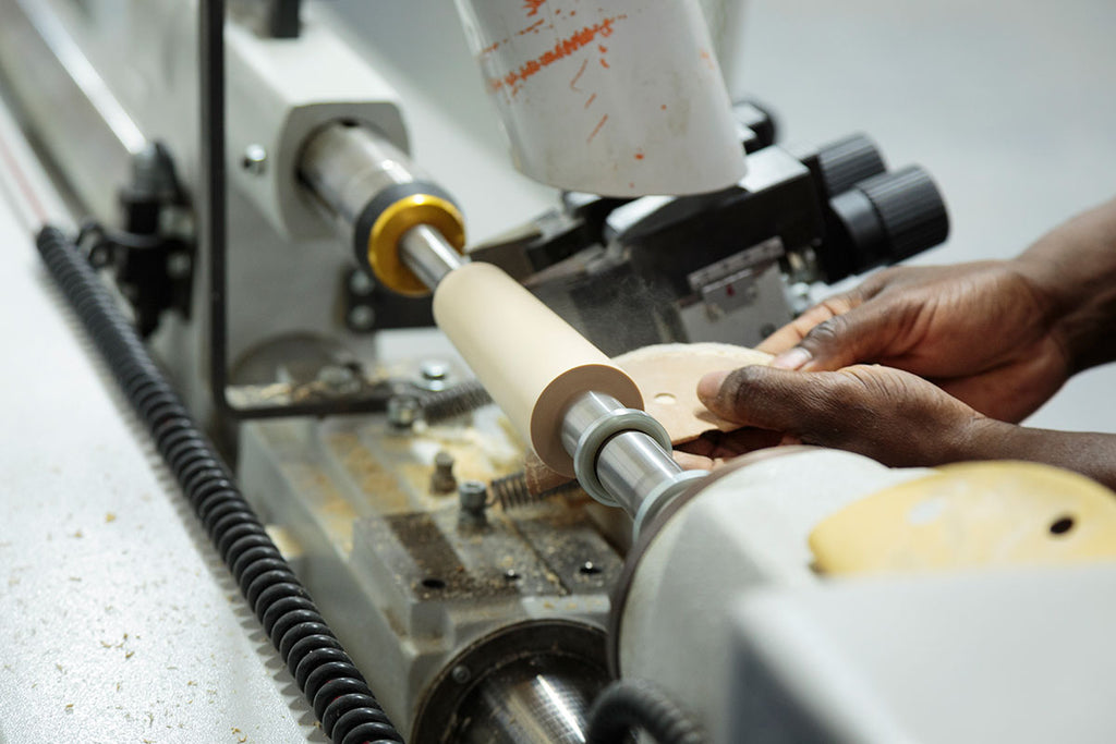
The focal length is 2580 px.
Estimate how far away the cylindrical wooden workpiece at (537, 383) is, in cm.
108.0
